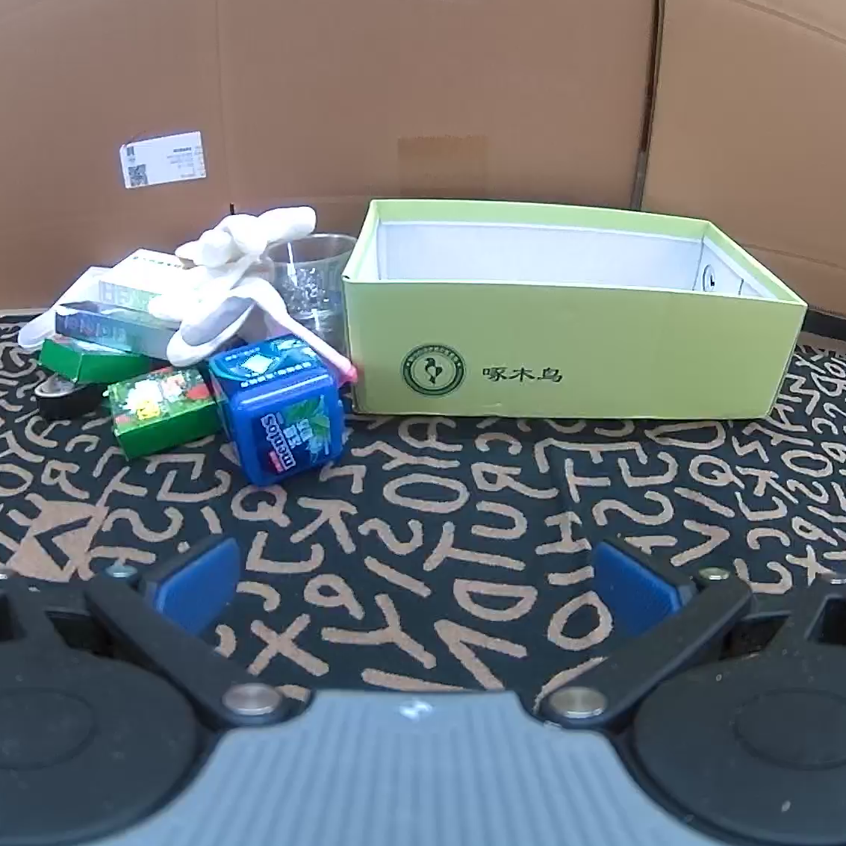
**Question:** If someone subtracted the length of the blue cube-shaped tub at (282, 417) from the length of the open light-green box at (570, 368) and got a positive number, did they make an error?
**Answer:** no

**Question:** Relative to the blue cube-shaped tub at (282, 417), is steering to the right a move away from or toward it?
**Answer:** away from

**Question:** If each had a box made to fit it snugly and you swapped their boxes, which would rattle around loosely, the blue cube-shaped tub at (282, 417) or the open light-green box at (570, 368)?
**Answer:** the blue cube-shaped tub

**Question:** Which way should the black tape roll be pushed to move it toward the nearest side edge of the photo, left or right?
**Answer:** left

